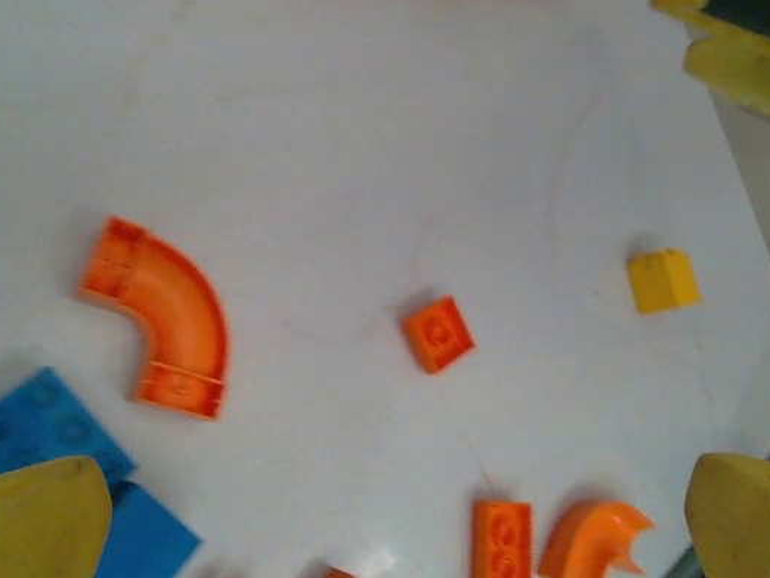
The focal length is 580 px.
Query: If the aim is to nudge the blue lego at column 39, row 425 so it ends up nearer the small orange brick at column 436, row 330, should the gripper contact the blue lego at column 39, row 425 on its right or left side from the camera's perspective?
Result: Left.
Query: In the camera's image, would moving the small orange brick at column 436, row 330 straight to the left head it toward the blue lego at column 39, row 425?
Result: Yes.
Query: When laying out callouts, which side of the orange arch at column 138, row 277, right or left, is nearer the gripper?
Result: Right.
Query: Would the small orange brick at column 436, row 330 need a longer hook than the blue lego at column 39, row 425 to pull it in to the camera?
Result: Yes.
Query: If you ran a tape measure from the lens to each object, which of the small orange brick at column 436, row 330 or the blue lego at column 39, row 425 would give the larger reading?
Result: The small orange brick.
